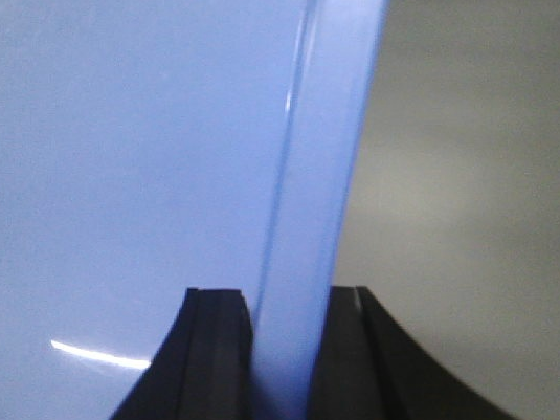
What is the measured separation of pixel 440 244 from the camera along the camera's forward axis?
1100 millimetres

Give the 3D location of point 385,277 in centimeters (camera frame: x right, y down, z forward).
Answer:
(21.8, 13.8, 108.4)

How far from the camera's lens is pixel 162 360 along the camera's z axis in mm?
87

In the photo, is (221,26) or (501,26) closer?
(221,26)

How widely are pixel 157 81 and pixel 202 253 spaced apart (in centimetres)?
5.7

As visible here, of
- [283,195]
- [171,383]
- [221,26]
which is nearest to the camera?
[171,383]

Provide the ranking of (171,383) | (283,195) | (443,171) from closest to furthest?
(171,383) < (283,195) < (443,171)

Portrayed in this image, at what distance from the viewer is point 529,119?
4.061 feet

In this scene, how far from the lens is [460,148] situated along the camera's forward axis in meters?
1.229

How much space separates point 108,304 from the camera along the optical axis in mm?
171

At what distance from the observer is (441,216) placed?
1.133m

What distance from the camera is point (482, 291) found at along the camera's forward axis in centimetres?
103.8

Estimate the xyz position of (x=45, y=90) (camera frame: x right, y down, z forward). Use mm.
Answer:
(-75, -38, 165)

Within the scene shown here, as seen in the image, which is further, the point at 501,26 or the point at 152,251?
the point at 501,26

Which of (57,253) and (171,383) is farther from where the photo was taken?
(57,253)

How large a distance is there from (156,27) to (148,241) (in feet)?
0.222

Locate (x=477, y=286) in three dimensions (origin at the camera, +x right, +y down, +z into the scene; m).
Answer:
(0.391, 0.150, 1.045)

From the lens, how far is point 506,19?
1462 mm

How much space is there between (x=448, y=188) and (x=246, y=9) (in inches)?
42.86

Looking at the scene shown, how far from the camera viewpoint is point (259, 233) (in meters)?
0.165

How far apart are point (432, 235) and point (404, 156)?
22.8 cm

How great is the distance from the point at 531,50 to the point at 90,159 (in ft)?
4.802

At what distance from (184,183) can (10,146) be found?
0.197 feet
